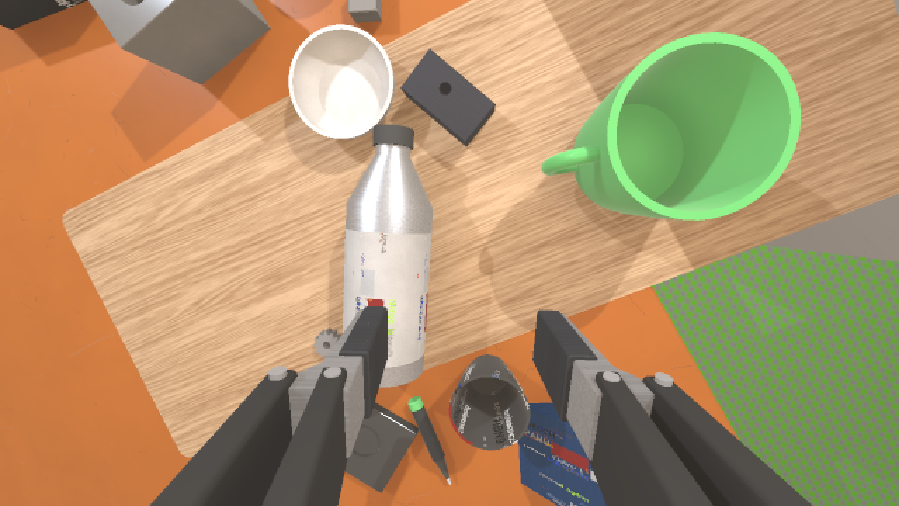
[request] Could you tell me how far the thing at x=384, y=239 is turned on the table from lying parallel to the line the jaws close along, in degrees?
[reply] 88
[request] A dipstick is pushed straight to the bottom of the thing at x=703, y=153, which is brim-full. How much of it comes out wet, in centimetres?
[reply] 9.0
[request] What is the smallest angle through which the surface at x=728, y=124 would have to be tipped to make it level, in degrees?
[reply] 88
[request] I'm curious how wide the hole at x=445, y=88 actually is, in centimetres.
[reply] 0.9
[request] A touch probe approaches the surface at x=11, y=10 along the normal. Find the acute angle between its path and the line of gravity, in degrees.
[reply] 90
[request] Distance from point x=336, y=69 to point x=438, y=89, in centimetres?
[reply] 9.0
